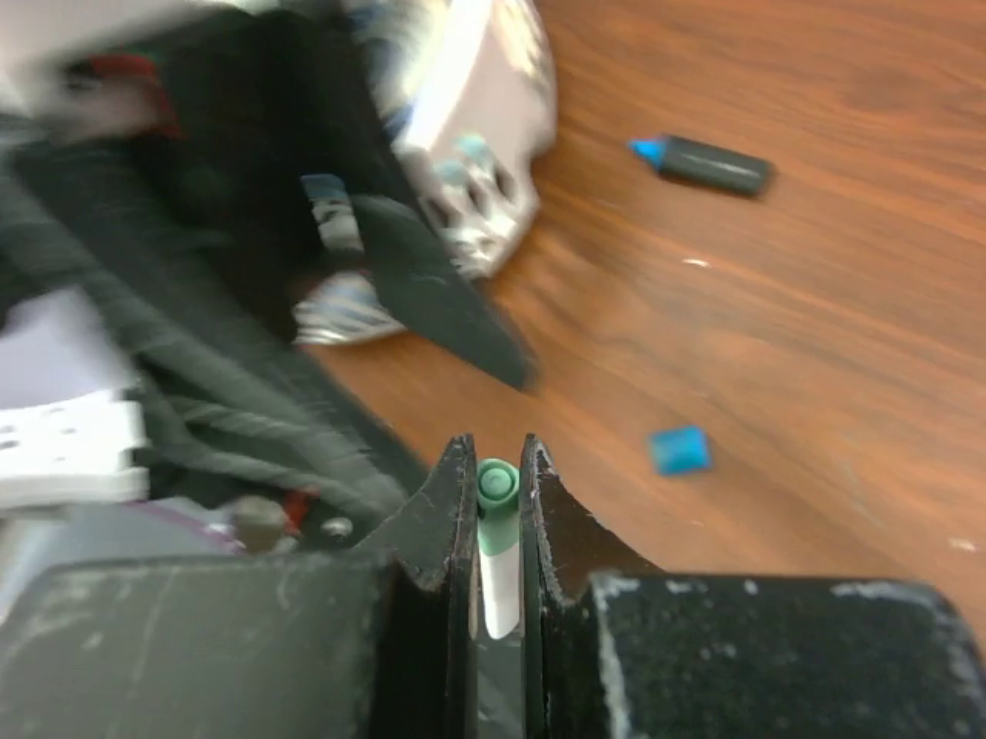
Edge to edge, how wide is the blue cap near (680, 450)?
[A] 0.7 cm [B] 1.6 cm [C] 3.4 cm [D] 0.3 cm
C
depth of the blue cap near (680, 450)
[A] 20.6 cm [B] 36.3 cm
B
